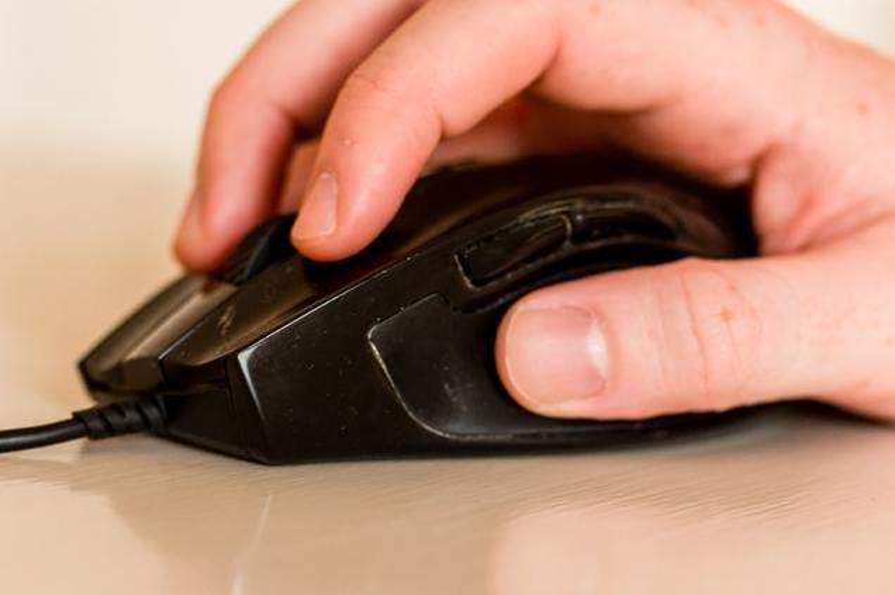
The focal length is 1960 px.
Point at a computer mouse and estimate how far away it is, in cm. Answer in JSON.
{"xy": [407, 318], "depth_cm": 31.6}
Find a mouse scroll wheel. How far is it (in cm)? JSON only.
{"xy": [258, 251], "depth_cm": 33.9}
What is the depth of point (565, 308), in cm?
32.3
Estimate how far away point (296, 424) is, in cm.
30.8
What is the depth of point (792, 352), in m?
0.332
